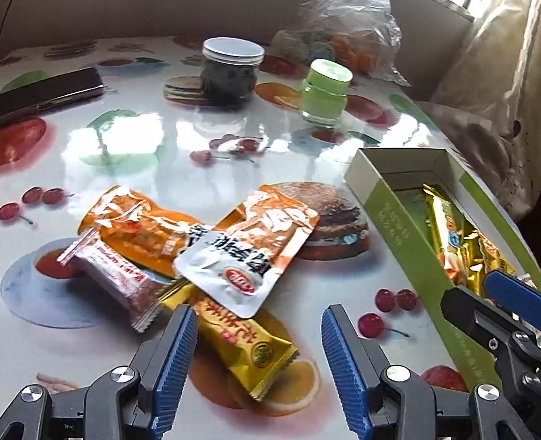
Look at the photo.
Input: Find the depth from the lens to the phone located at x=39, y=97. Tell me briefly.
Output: Approximately 27.6 centimetres.
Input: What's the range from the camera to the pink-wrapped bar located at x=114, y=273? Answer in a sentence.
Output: It's about 16.4 centimetres away.
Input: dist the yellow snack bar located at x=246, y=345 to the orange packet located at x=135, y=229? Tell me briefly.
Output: Roughly 10.7 centimetres.
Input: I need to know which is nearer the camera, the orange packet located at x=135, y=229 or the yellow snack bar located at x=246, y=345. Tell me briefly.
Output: Going with the yellow snack bar.
